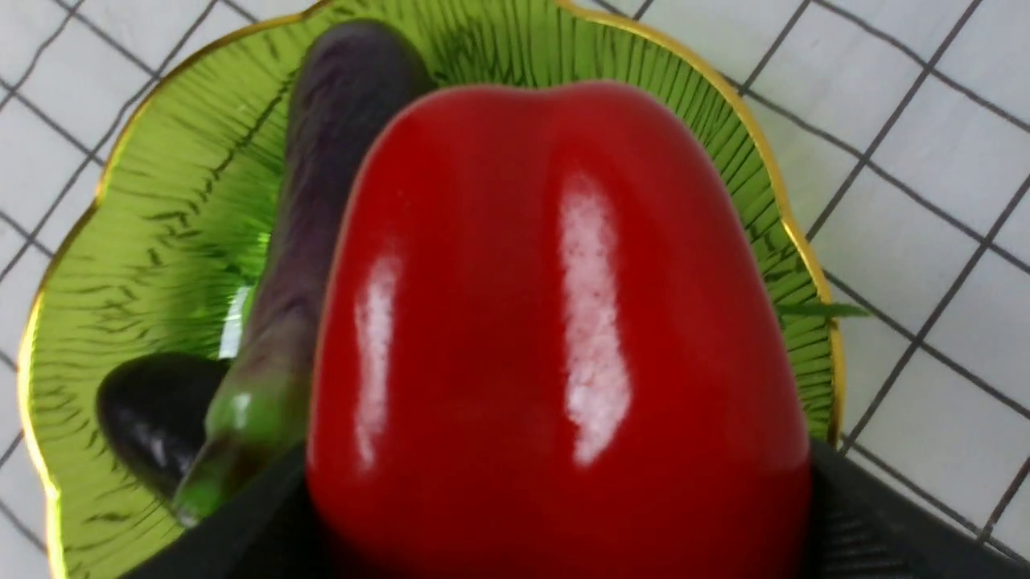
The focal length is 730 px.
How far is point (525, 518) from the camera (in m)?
0.082
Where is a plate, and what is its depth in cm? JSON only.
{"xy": [158, 262], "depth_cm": 26.6}
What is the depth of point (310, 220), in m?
0.186
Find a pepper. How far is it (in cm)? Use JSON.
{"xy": [559, 437], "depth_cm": 8.2}
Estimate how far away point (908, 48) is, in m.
0.271
